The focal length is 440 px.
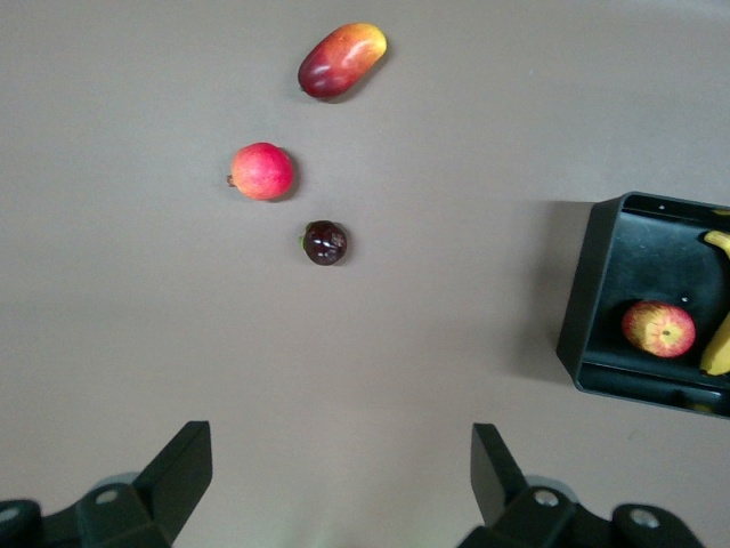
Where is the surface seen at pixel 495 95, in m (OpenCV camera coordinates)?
(0.169, -0.244, 0.585)

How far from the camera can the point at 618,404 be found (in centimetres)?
63.5

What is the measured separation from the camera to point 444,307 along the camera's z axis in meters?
0.635

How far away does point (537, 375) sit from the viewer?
63.8 cm

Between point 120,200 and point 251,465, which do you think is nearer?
point 120,200

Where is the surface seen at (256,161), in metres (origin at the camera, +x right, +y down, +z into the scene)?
(-0.143, -0.148, 0.559)

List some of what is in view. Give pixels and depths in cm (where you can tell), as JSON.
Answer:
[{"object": "banana", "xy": [719, 341]}, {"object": "box", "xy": [592, 285], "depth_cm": 53.5}, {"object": "apple", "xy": [658, 330], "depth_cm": 54.9}]

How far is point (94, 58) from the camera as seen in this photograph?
62.8cm

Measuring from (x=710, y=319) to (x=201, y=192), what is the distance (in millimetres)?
738

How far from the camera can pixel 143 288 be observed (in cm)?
67.4

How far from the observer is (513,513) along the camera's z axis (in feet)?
0.326

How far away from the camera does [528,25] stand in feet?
1.866

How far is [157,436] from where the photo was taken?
0.710m

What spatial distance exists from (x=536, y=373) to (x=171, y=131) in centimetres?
63.2

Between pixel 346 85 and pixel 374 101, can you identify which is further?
pixel 374 101

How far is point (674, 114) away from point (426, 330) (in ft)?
1.420

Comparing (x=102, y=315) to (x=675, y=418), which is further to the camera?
(x=102, y=315)

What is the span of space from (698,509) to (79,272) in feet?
3.271
